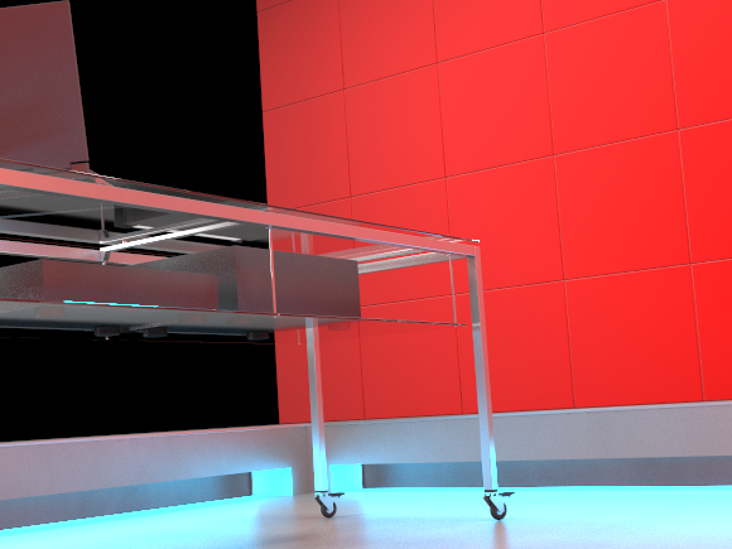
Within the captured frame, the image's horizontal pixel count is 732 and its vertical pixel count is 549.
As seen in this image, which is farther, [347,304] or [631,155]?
[631,155]

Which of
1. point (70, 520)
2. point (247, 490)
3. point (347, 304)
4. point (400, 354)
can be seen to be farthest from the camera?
point (400, 354)

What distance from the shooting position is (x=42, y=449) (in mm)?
3133

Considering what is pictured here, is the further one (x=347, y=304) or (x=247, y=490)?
(x=247, y=490)

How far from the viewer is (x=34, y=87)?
1835 mm

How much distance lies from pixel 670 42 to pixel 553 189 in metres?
0.70

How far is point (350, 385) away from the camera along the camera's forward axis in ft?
16.4

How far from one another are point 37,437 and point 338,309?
198cm

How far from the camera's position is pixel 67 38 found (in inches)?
71.7

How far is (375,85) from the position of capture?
5023 millimetres

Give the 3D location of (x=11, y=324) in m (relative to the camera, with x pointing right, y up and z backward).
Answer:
(-0.65, -0.09, -2.01)

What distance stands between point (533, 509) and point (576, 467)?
761 millimetres

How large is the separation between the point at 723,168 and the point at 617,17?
0.74 m

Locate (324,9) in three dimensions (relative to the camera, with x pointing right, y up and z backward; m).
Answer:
(-0.19, 1.23, -5.22)

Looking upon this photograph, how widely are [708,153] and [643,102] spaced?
33 cm

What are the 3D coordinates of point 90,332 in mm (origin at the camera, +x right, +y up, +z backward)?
(-567, -119, -2273)

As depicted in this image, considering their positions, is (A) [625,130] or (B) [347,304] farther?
(A) [625,130]

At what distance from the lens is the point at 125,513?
11.8ft

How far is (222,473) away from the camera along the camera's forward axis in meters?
3.72

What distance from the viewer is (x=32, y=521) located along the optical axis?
331cm

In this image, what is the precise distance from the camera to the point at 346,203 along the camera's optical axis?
5.08 meters

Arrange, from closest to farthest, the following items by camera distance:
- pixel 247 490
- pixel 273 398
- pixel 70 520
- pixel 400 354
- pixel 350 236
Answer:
pixel 350 236 → pixel 70 520 → pixel 247 490 → pixel 400 354 → pixel 273 398

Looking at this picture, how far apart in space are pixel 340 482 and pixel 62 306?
2450mm
